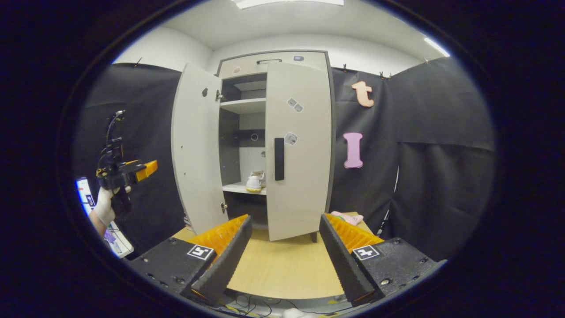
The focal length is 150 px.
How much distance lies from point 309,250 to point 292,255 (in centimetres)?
9.2

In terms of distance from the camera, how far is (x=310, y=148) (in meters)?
0.520

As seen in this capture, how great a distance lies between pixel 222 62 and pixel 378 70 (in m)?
1.404

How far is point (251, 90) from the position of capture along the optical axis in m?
0.760

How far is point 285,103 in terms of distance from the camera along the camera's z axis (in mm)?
462

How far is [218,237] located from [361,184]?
1222 mm

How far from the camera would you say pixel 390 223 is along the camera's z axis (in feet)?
3.254

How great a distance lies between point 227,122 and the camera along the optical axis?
2.213 feet

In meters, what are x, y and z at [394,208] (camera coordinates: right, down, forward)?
(1.037, 0.484, 0.976)

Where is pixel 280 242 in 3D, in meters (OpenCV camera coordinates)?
(-0.014, 0.476, 0.642)

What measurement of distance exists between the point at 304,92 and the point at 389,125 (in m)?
0.972

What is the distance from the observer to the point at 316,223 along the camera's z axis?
0.595 m

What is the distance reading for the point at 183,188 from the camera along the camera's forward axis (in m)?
0.387

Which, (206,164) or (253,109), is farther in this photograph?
(253,109)

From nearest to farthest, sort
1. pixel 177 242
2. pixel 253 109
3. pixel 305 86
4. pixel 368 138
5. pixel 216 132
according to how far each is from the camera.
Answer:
pixel 177 242 → pixel 305 86 → pixel 216 132 → pixel 253 109 → pixel 368 138

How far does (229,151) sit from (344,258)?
2.461ft

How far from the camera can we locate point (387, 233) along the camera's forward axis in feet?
3.295

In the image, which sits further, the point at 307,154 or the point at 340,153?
the point at 340,153

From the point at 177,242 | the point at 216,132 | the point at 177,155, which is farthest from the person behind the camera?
the point at 216,132

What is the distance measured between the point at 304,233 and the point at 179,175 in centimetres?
58.3

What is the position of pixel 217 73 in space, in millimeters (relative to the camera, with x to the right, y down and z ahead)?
(-322, -498, 514)

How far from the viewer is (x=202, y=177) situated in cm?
49.4

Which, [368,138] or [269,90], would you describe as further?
[368,138]
